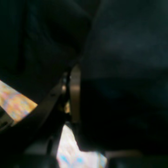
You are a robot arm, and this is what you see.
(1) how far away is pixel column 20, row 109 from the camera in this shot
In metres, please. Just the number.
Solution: 0.230
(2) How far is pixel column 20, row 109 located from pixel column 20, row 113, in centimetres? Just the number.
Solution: 0.8
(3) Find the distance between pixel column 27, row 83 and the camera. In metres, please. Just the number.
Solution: 0.204
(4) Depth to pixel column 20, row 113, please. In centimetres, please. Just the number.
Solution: 23.1
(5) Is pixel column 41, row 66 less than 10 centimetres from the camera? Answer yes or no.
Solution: No
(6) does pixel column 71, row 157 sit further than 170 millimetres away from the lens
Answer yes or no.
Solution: Yes
